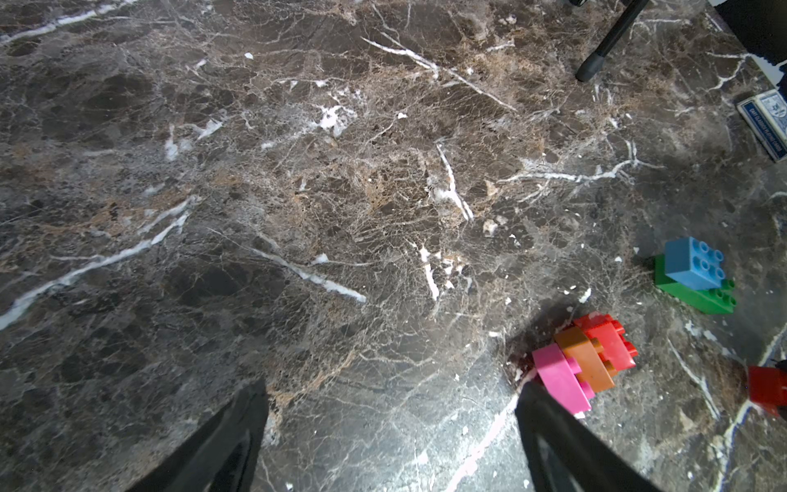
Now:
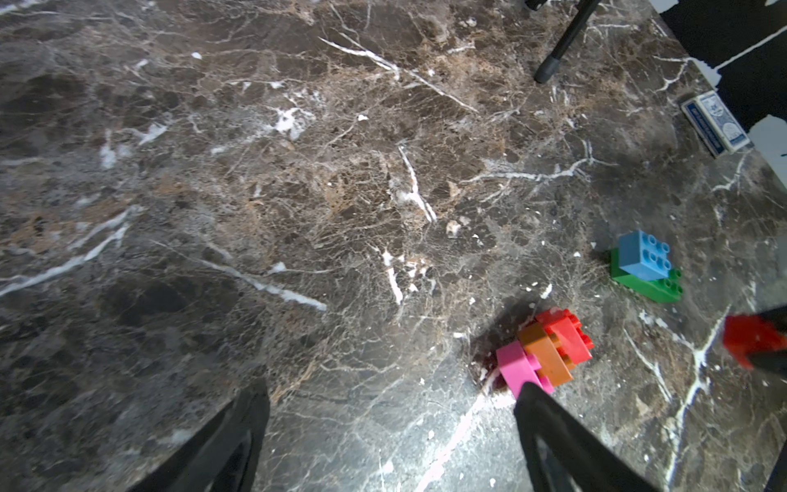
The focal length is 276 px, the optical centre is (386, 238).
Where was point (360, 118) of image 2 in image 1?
[400, 116]
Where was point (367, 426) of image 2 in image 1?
[403, 417]
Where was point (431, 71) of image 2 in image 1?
[469, 70]
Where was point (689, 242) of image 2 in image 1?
[743, 252]
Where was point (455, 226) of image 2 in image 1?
[492, 226]
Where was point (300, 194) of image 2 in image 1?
[342, 189]
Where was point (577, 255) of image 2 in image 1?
[618, 260]
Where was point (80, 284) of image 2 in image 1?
[148, 265]
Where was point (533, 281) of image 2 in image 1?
[571, 284]
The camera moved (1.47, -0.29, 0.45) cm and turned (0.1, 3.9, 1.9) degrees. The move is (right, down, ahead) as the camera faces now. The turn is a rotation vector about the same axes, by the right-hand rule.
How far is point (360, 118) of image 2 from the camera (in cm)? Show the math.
Same point in image 1: (400, 116)
Lens distortion: small
Corrected for the turn = (400, 116) rotated by (-0.1, -3.9, -1.9) degrees = (377, 117)
Shift in x = 377 − 360 = 17 px
Pixels from centre = 377 − 386 = -9 px
Depth = (focal length × move right − pixels from centre × move ahead) ÷ shift = (276 × 1.47 − (-9) × 0.45) ÷ 17 = (405.72 − (-4.05)) ÷ 17 = 409.77 ÷ 17 = 24.1 cm
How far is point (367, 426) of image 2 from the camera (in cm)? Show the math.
Same point in image 1: (403, 417)
Lens distortion: small, but non-square pixels can throw off triangulation
Estimated depth ≈ 17.8 cm
